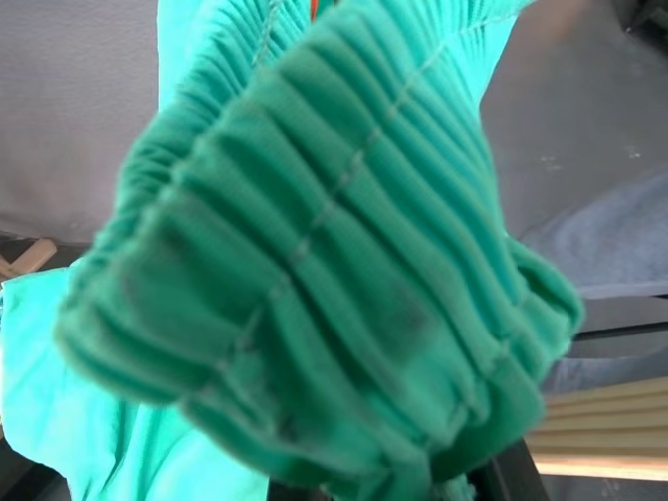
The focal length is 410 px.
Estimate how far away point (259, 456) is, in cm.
6.0
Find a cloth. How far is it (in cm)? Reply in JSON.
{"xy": [305, 279], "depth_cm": 6.0}
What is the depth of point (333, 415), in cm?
5.9
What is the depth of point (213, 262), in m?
0.059
